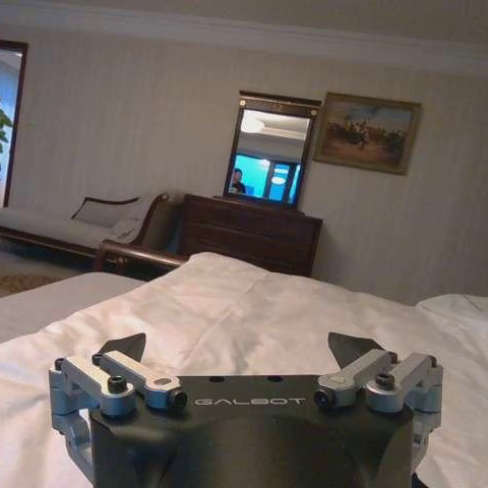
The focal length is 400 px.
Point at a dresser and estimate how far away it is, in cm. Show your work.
Pixel: (277, 239)
Edge pixels: (182, 222), (317, 246)
Span in pixels = sqrt((317 - 182)**2 + (246 - 222)**2) = 137 px
Actual span ~ 110.4 cm
Depth = focal length * actual span / span in pixels = 400 * 110.4 / 137 = 322.3 cm
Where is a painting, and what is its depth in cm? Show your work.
Pixel: (367, 132)
Edge pixels: (321, 125), (413, 139)
Span in pixels = sqrt((413 - 321)**2 + (139 - 125)**2) = 93 px
Actual span ~ 76.0 cm
Depth = focal length * actual span / span in pixels = 400 * 76.0 / 93 = 326.9 cm
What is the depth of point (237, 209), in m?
3.215
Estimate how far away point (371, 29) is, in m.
3.204
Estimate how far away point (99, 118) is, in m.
3.873
